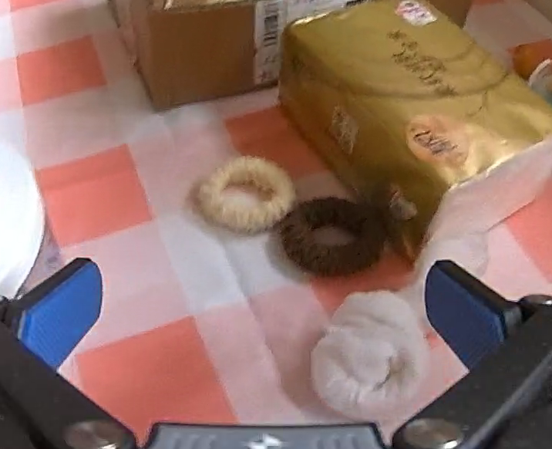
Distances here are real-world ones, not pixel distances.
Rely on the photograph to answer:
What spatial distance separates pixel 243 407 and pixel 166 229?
0.097 meters

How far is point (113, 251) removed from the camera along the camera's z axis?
0.874 feet

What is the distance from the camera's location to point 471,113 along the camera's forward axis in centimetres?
25.2

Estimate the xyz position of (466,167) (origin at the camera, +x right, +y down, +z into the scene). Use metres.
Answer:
(0.080, -0.023, 0.233)

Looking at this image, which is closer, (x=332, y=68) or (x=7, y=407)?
(x=7, y=407)

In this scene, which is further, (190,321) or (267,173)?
(267,173)

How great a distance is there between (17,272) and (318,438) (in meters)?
0.152

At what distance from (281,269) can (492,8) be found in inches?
12.14

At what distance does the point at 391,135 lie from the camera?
246 millimetres

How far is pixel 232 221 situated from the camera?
0.901 feet

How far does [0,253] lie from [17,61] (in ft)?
0.711

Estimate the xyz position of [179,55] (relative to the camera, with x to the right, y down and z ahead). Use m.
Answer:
(-0.052, -0.090, 0.296)

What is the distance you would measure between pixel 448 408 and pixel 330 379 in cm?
14.7

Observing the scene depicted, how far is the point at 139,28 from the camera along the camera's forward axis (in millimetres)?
297

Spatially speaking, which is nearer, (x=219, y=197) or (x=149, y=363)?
(x=149, y=363)

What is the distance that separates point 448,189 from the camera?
0.747ft

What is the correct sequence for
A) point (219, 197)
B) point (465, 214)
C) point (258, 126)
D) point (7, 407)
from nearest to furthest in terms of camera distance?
point (7, 407) < point (465, 214) < point (219, 197) < point (258, 126)

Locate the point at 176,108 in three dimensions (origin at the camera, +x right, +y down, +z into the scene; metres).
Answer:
(-0.058, -0.067, 0.327)

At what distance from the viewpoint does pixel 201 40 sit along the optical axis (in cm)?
29.3

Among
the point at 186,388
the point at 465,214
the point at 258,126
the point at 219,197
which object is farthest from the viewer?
the point at 258,126

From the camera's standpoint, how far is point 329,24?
28.8cm

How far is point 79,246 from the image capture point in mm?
267

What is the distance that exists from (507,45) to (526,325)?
0.365 metres
